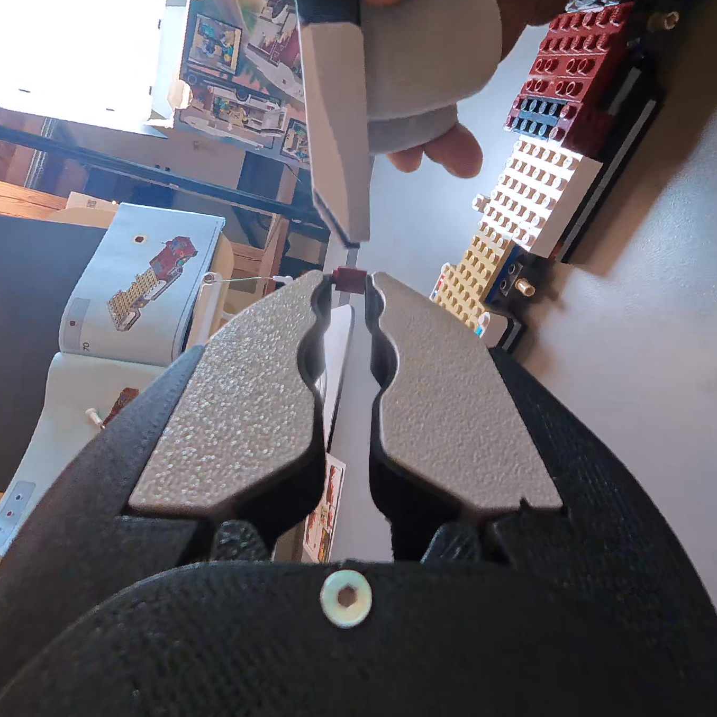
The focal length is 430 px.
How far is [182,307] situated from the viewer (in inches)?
17.25

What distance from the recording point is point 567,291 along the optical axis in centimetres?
17.6

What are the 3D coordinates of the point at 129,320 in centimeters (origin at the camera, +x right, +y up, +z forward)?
(-23.5, 4.2, 43.2)

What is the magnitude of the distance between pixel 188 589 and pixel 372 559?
0.282 meters

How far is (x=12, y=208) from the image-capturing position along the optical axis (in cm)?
231.1

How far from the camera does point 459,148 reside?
149 mm

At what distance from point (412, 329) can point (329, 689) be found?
0.225 feet

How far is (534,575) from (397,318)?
6.0cm

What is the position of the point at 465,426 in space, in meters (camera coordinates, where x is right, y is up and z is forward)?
(0.019, -0.011, 0.079)

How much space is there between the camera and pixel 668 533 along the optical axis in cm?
6.5

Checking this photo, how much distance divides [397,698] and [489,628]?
0.012 m

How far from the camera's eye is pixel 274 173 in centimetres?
245.0

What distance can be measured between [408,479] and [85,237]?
53.8cm

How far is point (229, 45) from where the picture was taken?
0.501 meters

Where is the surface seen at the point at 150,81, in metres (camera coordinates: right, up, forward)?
(-0.354, 0.474, 0.664)

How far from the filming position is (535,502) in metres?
0.068

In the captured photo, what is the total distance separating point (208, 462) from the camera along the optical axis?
0.072m

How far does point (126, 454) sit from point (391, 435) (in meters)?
0.045
